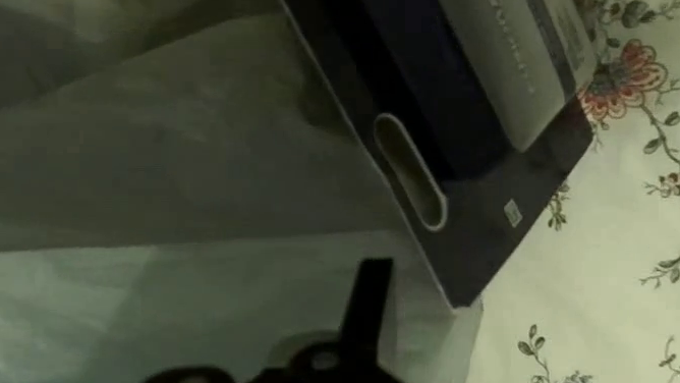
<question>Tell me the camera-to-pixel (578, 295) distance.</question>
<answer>Around 0.287 metres</answer>
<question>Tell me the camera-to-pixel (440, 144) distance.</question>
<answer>Around 0.193 metres</answer>
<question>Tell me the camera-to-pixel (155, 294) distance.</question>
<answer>Around 0.161 metres</answer>
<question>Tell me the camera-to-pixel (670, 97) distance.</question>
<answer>Around 0.259 metres</answer>
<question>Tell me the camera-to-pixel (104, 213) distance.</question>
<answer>Around 0.166 metres</answer>
